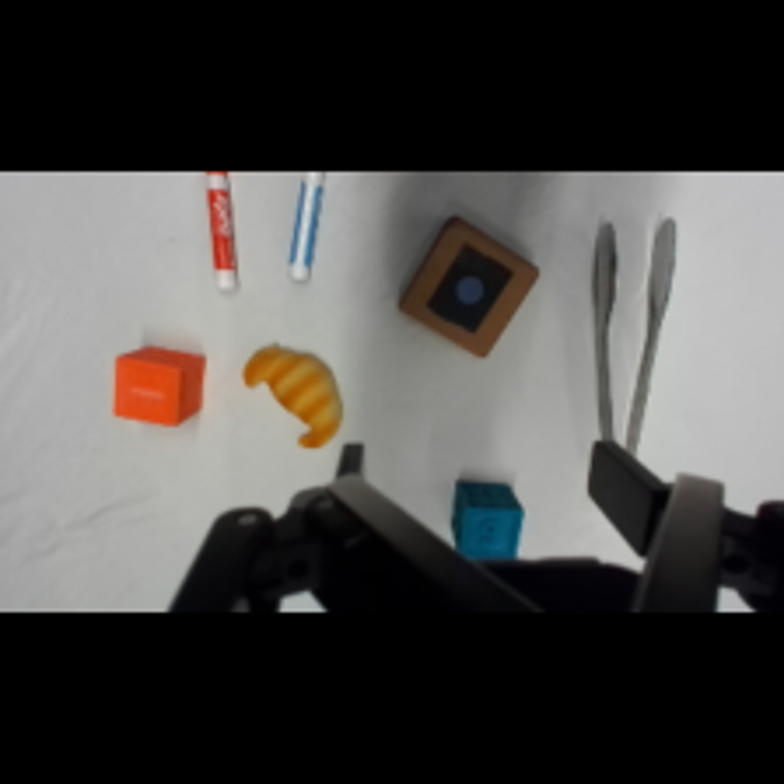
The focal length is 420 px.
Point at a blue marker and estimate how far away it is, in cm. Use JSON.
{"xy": [302, 250], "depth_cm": 37.1}
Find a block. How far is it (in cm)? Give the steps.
Position in the image: (166, 386)
Edge pixels: (155, 421), (162, 351)
Apparent size = √((162 − 155)² + (421 − 351)²) = 70 px
True size ≈ 6.2 cm
Distance from the camera = focal length × true size ÷ apparent size = 420 × 6.2 ÷ 70 = 37.2 cm
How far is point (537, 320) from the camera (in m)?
0.403
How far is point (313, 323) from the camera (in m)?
0.402
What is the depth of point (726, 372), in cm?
41.8
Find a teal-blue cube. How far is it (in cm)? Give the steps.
Position in the image: (488, 519)
Edge pixels: (453, 521), (523, 521)
Apparent size = 523 − 453 = 70 px
True size ≈ 6.6 cm
Distance from the camera = focal length × true size ÷ apparent size = 420 × 6.6 ÷ 70 = 39.6 cm
